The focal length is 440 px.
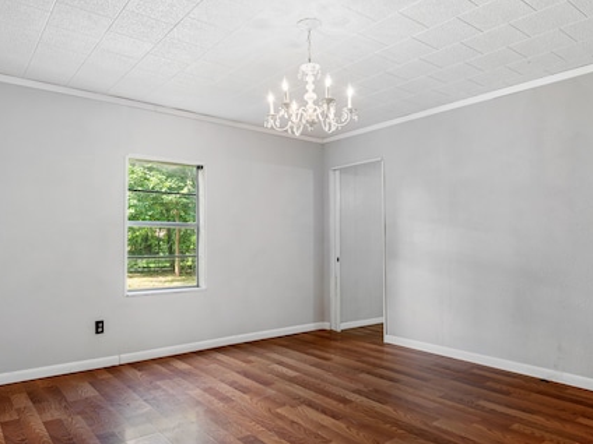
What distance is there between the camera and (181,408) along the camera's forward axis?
3.10m

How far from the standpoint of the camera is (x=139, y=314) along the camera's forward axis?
437 cm

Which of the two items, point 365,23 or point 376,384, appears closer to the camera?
point 365,23

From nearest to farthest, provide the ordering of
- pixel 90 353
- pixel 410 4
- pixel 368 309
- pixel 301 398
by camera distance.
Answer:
pixel 410 4 → pixel 301 398 → pixel 90 353 → pixel 368 309

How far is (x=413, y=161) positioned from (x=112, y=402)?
149 inches

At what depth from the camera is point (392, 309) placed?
508 centimetres

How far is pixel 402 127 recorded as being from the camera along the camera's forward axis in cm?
508

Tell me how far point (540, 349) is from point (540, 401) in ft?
2.28

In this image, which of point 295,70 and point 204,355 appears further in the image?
point 204,355

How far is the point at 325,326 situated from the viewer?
5.99 meters

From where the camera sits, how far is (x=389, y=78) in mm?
3838

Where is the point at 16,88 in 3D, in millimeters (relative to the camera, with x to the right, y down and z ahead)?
(-2440, -1156, 3786)

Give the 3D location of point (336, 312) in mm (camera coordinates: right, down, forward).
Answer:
(536, 1232, 5909)

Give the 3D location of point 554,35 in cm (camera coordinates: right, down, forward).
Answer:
(176, -127, 309)

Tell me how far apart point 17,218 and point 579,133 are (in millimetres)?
4794

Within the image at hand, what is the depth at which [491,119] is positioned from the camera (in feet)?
14.0

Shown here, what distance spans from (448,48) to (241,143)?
2.69 meters

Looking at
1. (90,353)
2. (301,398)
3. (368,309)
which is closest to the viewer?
(301,398)

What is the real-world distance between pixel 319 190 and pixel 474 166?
2.17 metres

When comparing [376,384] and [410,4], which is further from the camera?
[376,384]

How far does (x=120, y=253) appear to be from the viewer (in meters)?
4.28

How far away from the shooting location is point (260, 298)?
534cm

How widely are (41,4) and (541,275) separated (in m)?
4.26
